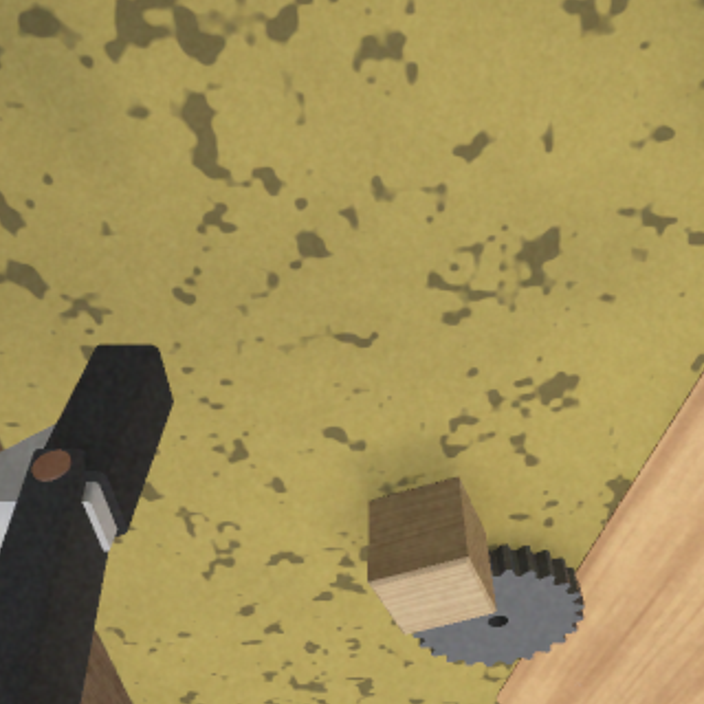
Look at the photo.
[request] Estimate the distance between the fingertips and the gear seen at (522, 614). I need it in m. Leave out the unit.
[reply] 0.130
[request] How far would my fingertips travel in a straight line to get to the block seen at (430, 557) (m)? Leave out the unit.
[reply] 0.076
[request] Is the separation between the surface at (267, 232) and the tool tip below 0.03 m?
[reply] no
